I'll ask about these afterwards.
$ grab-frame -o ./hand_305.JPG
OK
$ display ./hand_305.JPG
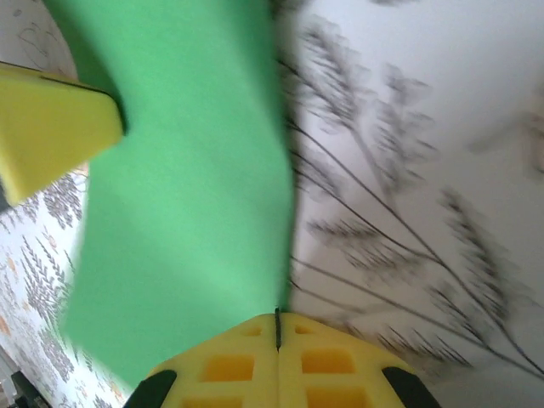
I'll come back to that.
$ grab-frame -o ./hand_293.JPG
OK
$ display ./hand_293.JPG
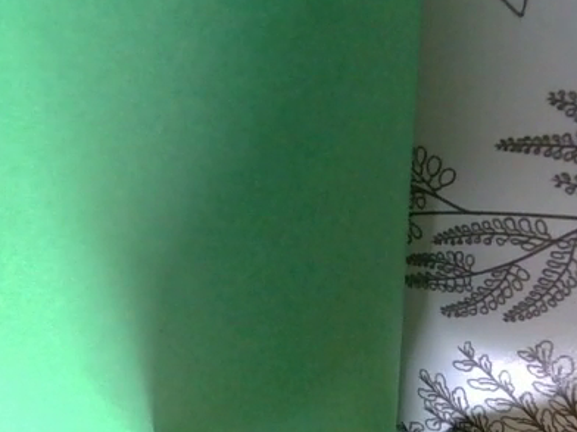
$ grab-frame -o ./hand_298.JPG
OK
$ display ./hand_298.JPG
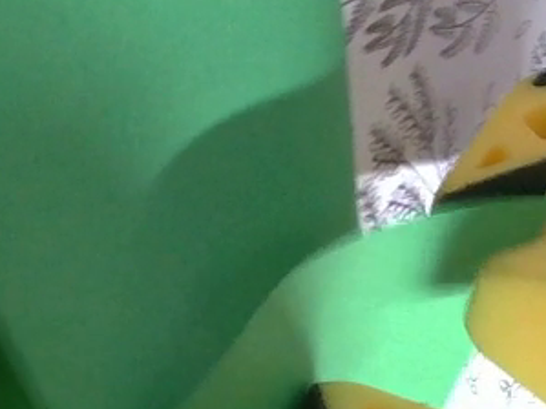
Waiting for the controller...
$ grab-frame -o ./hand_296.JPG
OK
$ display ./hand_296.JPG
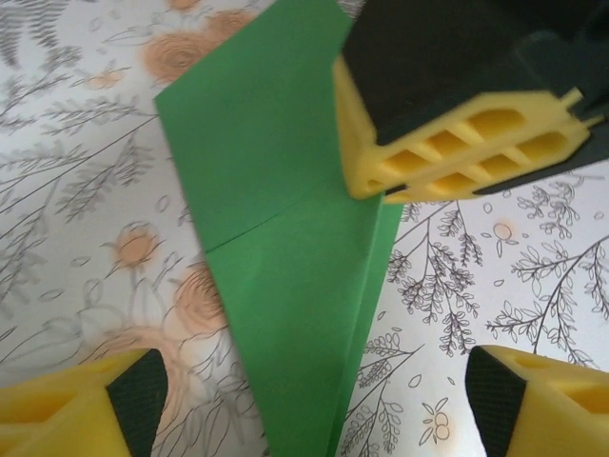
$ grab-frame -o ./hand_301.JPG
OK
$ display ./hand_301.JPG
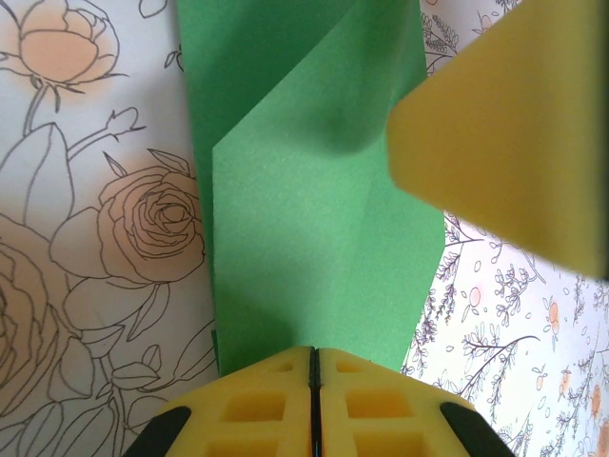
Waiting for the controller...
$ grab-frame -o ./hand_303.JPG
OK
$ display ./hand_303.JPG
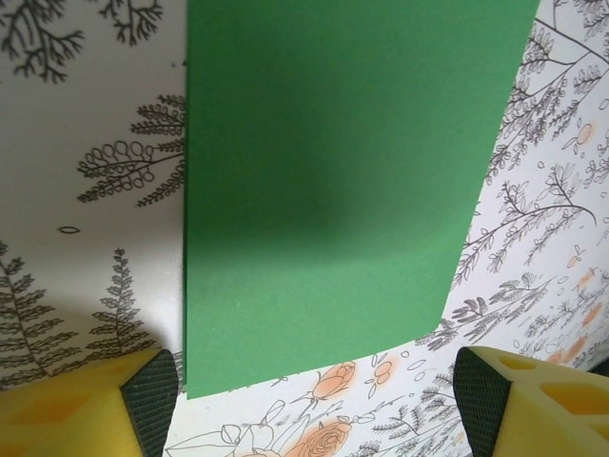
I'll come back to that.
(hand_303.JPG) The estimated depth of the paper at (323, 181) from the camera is 9.6 centimetres.
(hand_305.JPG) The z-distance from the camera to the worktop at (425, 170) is 5.9 centimetres.
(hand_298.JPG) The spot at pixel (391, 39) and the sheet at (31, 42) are 8.4 centimetres apart.
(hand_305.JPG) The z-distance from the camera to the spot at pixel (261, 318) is 8.5 centimetres.
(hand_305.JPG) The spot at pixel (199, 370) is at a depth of 6.3 centimetres.
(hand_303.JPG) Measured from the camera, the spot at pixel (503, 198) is 14.5 centimetres away.
